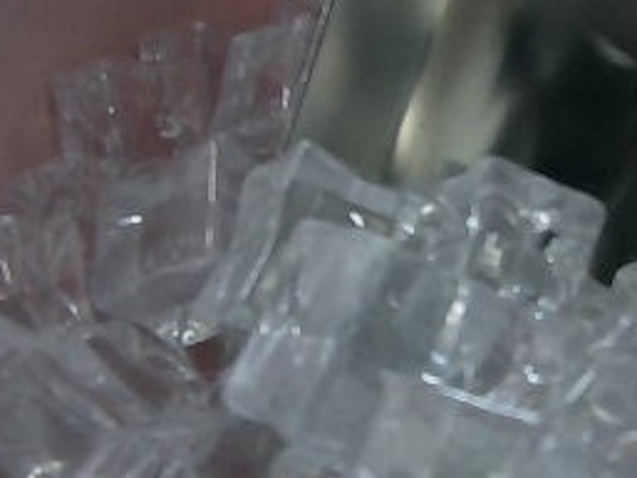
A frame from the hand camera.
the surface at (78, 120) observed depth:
21.3 cm
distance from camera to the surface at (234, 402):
15.9 cm
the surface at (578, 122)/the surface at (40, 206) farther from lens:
The surface at (40, 206)
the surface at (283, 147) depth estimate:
19.9 cm
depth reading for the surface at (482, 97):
18.2 cm
